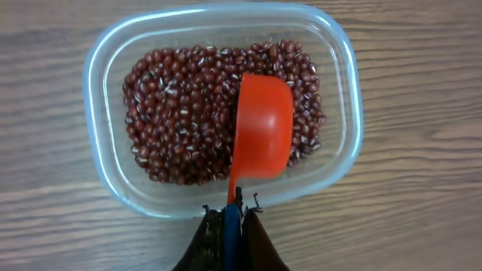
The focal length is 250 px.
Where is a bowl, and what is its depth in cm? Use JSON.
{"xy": [220, 25], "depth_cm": 14.7}
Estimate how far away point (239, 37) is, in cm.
16.3
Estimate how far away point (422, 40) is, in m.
0.252
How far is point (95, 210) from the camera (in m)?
0.193
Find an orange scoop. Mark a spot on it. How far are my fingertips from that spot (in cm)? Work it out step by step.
Where the fingertips would meet: at (238, 224), depth ≈ 9.5 cm
Orange scoop: at (265, 104), depth ≈ 12.2 cm
Ahead = object depth - fingertip depth = 12.2 - 9.5 = 2.7 cm
Right of the fingertips ≈ 1.3 cm
Down from the fingertips ≈ -5.0 cm
Straight-line distance = sqrt(ahead^2 + right^2 + down^2) = sqrt(2.7^2 + 1.3^2 + (-5.0)^2) = 5.8 cm
